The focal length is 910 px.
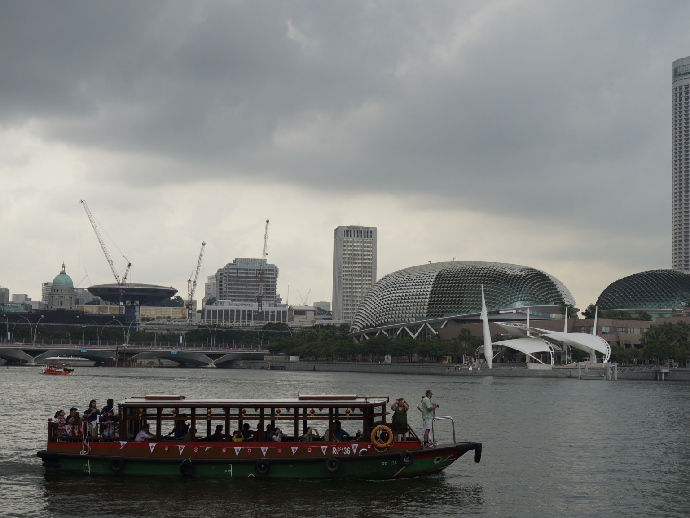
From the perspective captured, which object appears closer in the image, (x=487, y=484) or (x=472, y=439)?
(x=487, y=484)

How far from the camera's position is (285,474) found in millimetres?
30719

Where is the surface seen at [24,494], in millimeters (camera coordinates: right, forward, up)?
(-10252, 29514, -7561)

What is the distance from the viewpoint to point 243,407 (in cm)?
3166

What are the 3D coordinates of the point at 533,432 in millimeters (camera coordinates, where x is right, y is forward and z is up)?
(10186, 48895, -9371)

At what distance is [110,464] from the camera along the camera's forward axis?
31338 millimetres

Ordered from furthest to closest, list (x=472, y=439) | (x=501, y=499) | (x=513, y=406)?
(x=513, y=406) → (x=472, y=439) → (x=501, y=499)

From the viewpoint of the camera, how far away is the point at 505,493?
29869 mm

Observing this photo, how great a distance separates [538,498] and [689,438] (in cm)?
2161

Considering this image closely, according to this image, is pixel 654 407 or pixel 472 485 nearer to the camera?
pixel 472 485

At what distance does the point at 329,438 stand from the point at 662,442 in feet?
70.6

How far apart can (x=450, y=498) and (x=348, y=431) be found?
19.8 meters

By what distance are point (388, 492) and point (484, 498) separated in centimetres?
308

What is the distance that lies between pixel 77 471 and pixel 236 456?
5.78 m

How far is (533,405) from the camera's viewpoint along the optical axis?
7096 cm

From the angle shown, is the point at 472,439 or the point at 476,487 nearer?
the point at 476,487

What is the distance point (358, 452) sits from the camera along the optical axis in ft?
100

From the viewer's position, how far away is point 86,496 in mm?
28978

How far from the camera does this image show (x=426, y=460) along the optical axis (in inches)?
1222

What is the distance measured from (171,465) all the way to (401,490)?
25.8ft

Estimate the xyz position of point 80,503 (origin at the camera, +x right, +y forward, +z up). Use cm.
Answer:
(-801, 2786, -743)

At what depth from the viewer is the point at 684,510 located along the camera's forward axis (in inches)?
1083

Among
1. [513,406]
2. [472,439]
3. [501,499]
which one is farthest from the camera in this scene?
[513,406]
